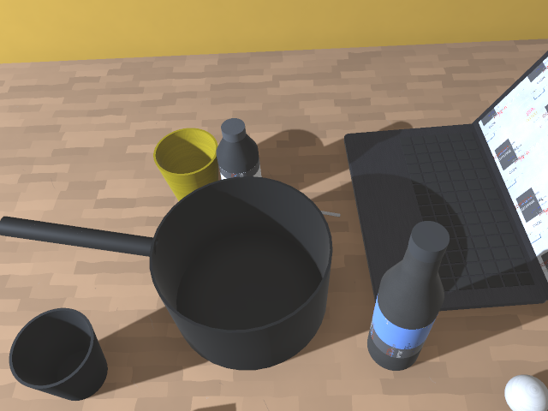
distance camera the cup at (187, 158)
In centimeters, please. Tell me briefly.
73.2 cm.

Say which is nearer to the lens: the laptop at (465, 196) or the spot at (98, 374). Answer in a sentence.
The spot at (98, 374) is closer to the camera.

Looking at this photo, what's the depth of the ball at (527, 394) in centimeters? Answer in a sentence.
It's roughly 50.8 cm from the lens.

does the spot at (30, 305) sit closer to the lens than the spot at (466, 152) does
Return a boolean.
true

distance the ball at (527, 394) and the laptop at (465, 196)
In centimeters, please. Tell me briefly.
Straight line: 27.8 cm.

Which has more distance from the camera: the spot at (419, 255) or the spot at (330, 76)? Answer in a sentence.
The spot at (330, 76) is the more distant one.

